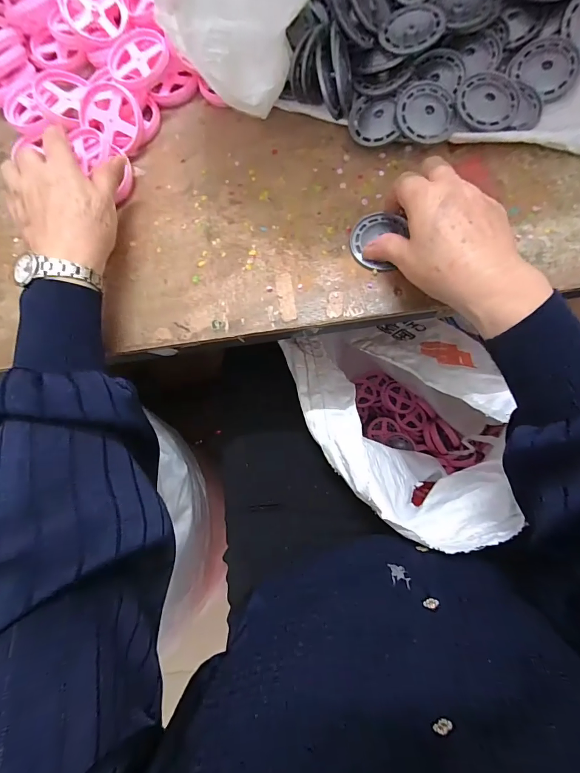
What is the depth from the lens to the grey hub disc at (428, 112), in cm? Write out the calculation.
Edges: (425, 80), (425, 144)
Actual span parallel to the image plane ≈ 6.0 cm
Span in pixels = 144 − 80 = 64 px
Focal length ≈ 370 px
Distance = focal length × actual span / span in pixels = 370 × 6.0 / 64 = 34.7 cm
